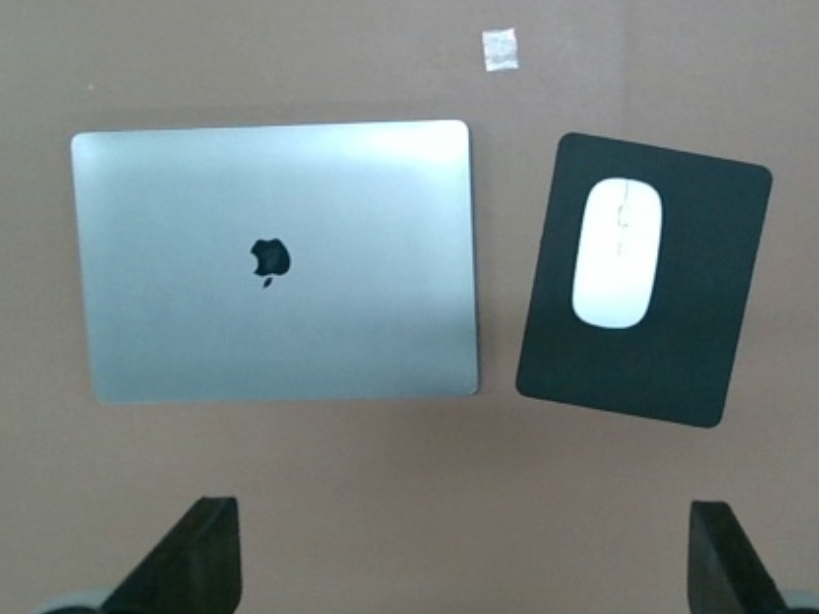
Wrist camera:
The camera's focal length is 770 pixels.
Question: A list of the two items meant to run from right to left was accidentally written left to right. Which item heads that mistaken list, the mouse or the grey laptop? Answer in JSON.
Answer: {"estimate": "the grey laptop"}

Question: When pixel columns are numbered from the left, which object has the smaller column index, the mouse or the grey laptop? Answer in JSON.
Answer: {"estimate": "the grey laptop"}

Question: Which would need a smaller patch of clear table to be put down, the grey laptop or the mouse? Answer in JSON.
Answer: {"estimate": "the mouse"}

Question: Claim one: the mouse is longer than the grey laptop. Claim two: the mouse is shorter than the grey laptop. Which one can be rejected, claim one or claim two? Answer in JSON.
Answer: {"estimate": "claim one"}

